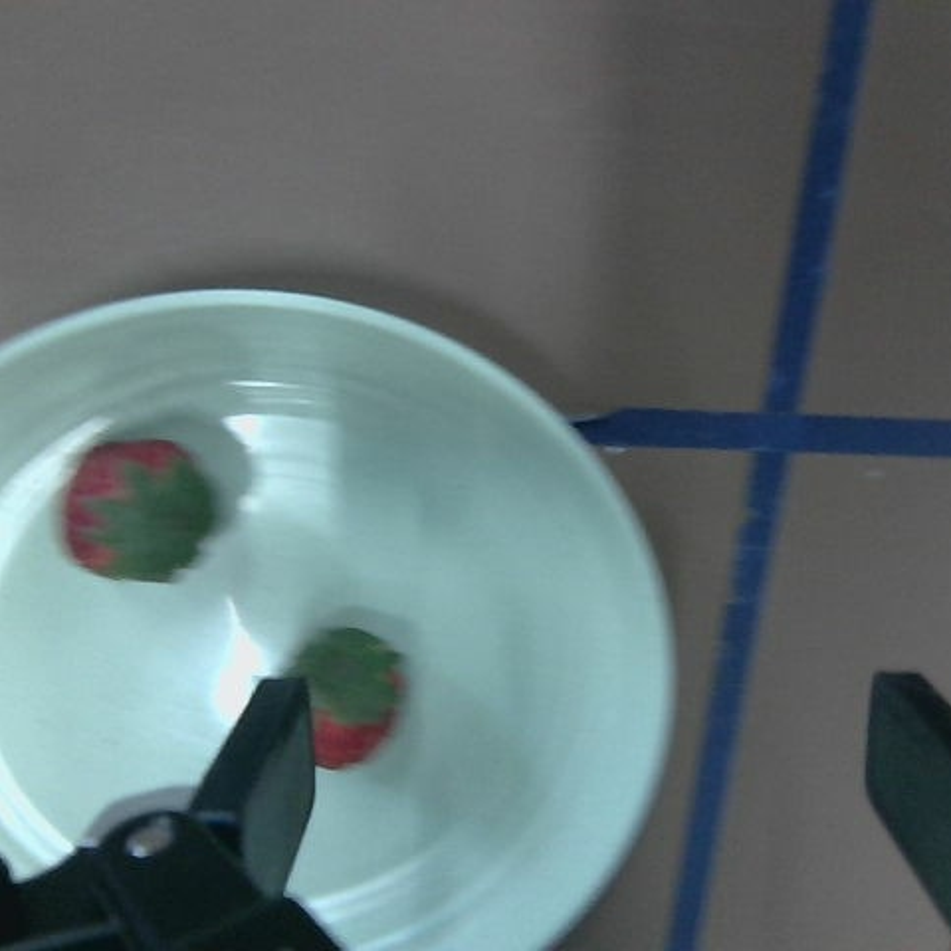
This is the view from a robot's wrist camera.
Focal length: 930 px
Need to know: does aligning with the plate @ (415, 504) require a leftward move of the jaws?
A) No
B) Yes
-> B)
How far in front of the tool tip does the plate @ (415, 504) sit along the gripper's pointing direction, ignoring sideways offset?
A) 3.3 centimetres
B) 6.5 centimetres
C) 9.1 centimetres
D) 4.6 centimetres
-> B)
